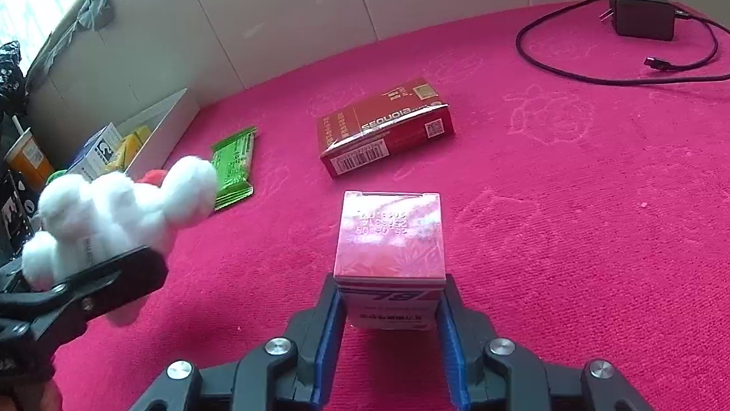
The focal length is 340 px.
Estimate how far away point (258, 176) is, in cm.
25.4
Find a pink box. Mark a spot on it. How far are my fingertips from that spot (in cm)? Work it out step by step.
Where the fingertips would meet: pixel (392, 288), depth: about 12.9 cm
Pink box: pixel (390, 240), depth: about 10.4 cm
Ahead = object depth - fingertip depth = 10.4 - 12.9 = -2.5 cm
Right of the fingertips: about -0.1 cm
Down from the fingertips: about -2.2 cm
Total distance = sqrt(ahead^2 + right^2 + down^2) = sqrt((-2.5)^2 + (-0.1)^2 + (-2.2)^2) = 3.3 cm
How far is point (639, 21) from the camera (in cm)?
22.3
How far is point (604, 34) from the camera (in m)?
0.256
